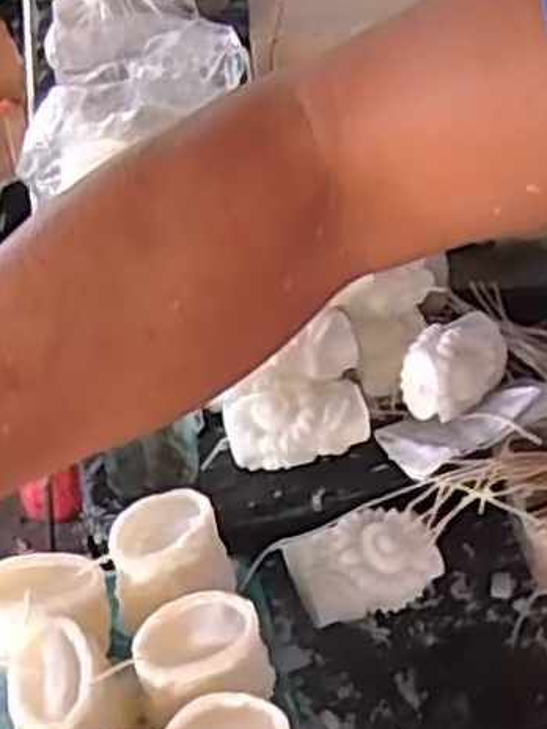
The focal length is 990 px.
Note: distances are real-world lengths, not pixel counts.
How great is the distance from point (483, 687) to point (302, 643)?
118mm

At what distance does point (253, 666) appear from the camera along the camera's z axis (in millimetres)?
549

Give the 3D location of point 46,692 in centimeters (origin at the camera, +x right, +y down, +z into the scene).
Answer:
(-12.5, 18.0, 53.2)

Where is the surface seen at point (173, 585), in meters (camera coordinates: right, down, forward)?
(-0.061, 0.135, 0.600)

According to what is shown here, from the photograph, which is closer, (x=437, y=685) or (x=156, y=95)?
(x=437, y=685)

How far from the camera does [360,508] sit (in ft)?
2.272

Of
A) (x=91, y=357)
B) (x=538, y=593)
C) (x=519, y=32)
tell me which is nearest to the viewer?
(x=519, y=32)

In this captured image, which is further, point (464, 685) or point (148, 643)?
point (464, 685)

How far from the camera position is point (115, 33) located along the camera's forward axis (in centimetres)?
100.4

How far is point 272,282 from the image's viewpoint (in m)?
0.347

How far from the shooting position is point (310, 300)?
36.7 centimetres

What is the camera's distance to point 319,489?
703 millimetres

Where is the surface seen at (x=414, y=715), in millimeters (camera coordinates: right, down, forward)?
(88, 220, 619)

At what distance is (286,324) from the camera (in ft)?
1.203

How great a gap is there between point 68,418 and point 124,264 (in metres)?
0.057

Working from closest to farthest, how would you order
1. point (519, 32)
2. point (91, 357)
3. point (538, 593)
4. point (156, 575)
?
point (519, 32), point (91, 357), point (156, 575), point (538, 593)

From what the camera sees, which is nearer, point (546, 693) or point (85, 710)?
point (85, 710)

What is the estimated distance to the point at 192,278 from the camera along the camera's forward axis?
12.82 inches

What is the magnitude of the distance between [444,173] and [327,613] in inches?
16.47

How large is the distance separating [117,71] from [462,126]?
23.10 inches

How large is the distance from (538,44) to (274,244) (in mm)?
102

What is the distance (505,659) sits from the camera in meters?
0.654
